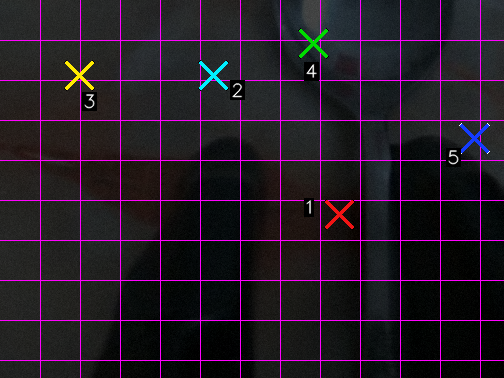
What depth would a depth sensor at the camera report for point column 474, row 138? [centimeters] 10.6
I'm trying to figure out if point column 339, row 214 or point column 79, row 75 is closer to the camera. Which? point column 339, row 214
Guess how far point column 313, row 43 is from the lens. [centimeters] 12.4
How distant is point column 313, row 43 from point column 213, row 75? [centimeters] 2.6
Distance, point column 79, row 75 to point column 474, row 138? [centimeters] 8.9
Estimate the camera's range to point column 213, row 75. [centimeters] 11.8
